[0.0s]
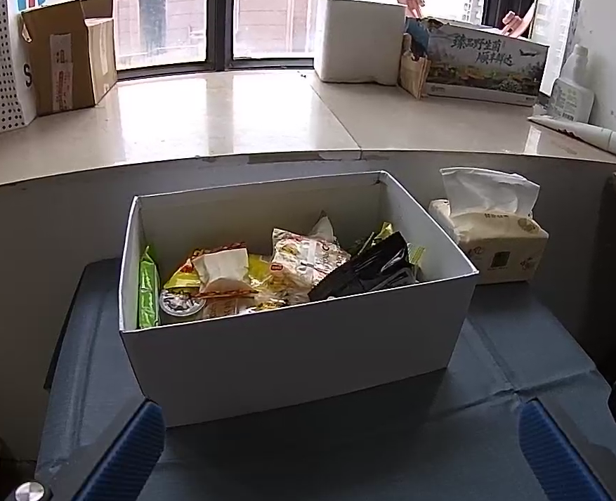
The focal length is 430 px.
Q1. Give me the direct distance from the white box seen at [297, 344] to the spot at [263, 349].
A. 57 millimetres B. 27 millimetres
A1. B. 27 millimetres

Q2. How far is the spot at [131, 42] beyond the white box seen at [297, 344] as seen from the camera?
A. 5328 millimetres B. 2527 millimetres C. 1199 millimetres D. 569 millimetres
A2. D. 569 millimetres

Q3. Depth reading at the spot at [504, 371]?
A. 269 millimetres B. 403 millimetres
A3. B. 403 millimetres

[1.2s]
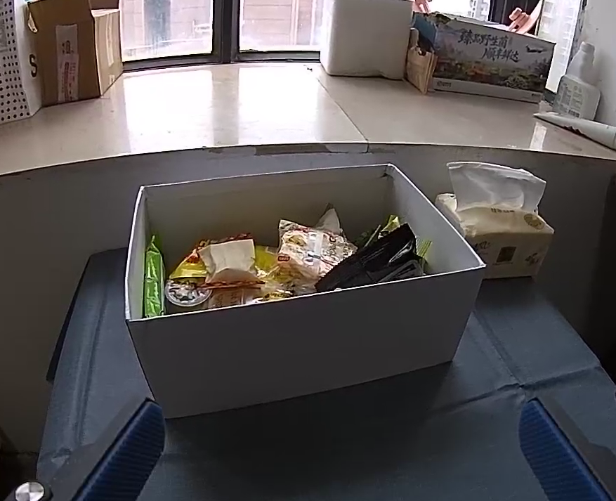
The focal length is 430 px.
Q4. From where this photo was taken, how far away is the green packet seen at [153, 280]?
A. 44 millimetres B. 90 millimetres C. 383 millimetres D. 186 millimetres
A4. C. 383 millimetres

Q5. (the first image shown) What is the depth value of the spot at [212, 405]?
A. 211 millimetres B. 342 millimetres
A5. B. 342 millimetres

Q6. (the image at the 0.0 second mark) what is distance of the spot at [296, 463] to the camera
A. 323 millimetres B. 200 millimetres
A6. A. 323 millimetres

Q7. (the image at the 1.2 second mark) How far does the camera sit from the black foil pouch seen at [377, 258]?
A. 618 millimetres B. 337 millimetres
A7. B. 337 millimetres

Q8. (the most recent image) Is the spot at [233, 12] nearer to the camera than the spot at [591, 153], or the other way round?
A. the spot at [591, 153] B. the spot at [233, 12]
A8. A. the spot at [591, 153]

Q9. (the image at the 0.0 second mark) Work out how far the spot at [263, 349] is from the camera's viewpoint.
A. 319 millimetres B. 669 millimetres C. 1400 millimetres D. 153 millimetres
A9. A. 319 millimetres

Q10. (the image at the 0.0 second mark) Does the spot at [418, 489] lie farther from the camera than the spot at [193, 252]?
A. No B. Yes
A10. A. No

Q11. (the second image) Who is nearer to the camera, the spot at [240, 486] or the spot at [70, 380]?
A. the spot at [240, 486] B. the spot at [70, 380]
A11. A. the spot at [240, 486]

